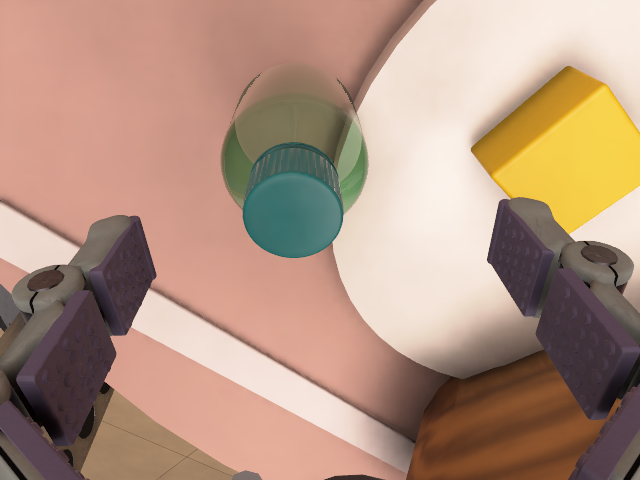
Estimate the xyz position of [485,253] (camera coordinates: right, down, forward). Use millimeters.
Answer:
(86, 7, 236)

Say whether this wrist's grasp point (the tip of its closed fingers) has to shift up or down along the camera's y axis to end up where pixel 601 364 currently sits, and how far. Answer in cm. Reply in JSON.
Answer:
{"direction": "down", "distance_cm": 2.6}

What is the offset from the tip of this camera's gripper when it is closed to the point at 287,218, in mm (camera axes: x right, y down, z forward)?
(-11, -6, 10)

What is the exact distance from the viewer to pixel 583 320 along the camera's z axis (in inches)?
3.74

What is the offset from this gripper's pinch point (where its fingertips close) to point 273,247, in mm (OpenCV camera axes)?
(-16, 4, 17)

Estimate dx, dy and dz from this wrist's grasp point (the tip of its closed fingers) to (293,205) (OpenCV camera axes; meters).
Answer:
(-0.009, -0.010, 0.008)

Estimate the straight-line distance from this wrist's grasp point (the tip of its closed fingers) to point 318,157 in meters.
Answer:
0.03

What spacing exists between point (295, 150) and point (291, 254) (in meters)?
0.04

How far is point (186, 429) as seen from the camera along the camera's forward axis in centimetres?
35.9

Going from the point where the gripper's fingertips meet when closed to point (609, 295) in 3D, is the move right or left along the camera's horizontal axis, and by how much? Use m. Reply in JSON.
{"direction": "right", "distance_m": 0.061}

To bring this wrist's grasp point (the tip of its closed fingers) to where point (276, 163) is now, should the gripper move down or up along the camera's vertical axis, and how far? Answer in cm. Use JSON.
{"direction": "up", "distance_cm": 2.4}

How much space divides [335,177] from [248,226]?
0.114ft

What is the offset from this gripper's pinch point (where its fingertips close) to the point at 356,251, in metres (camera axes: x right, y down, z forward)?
(0.019, 0.007, 0.100)

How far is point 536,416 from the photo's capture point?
23.6 centimetres

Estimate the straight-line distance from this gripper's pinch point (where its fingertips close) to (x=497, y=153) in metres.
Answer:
0.09

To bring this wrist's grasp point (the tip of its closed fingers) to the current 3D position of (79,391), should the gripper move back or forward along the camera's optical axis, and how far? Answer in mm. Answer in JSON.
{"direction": "back", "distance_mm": 43}

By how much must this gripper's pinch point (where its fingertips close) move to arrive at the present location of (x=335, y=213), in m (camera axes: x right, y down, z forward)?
(0.005, -0.008, 0.010)

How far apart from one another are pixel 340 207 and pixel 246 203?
0.03 metres

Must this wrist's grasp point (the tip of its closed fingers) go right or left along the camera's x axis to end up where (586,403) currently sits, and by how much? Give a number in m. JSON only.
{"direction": "right", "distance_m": 0.056}

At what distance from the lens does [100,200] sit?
0.24m
